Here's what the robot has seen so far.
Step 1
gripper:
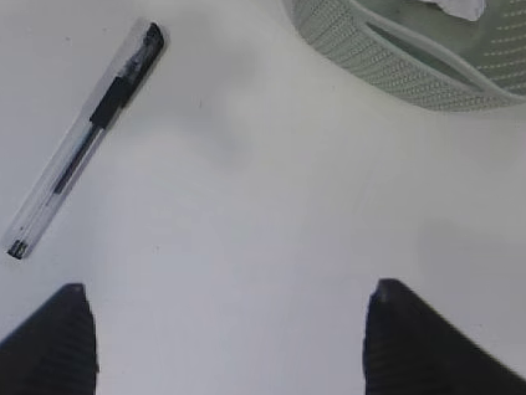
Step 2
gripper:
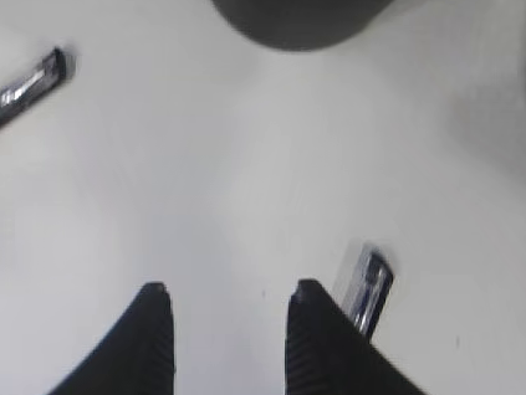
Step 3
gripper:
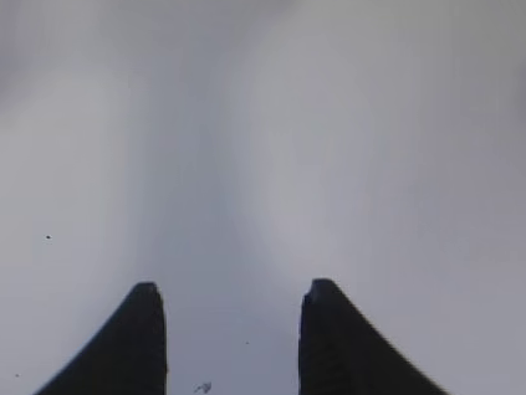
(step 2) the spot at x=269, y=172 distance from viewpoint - 25 centimetres
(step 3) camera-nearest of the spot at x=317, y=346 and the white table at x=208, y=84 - the spot at x=317, y=346
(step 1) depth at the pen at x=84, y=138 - 33 centimetres
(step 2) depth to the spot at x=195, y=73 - 25 centimetres
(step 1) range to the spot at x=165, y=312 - 34 centimetres
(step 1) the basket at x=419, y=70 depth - 31 centimetres
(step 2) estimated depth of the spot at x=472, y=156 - 26 centimetres
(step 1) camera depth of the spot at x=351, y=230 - 37 centimetres
